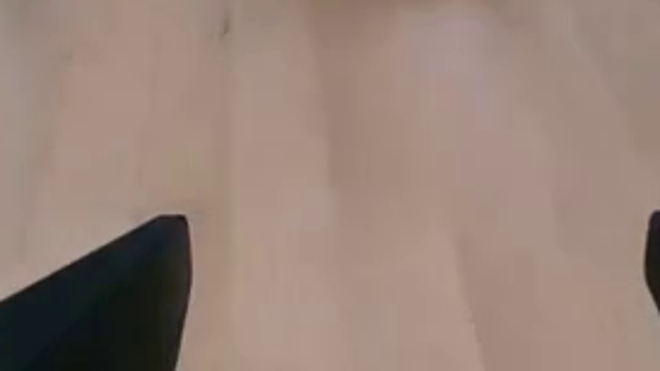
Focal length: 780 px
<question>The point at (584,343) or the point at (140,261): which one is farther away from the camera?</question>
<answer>The point at (584,343)</answer>
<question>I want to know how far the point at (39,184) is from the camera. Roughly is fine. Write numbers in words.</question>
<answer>Thirty-nine centimetres</answer>
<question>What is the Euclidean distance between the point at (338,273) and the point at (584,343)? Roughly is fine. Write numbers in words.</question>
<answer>Ten centimetres</answer>
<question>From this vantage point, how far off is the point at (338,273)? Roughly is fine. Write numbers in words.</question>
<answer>Thirty-three centimetres</answer>
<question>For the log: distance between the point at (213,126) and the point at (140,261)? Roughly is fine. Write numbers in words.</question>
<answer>Thirty-one centimetres</answer>
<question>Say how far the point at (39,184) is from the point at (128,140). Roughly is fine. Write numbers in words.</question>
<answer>Five centimetres</answer>
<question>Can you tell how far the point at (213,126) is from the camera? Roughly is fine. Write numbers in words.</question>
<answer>Forty centimetres</answer>
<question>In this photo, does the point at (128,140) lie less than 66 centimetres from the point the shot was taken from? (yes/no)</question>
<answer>Yes</answer>
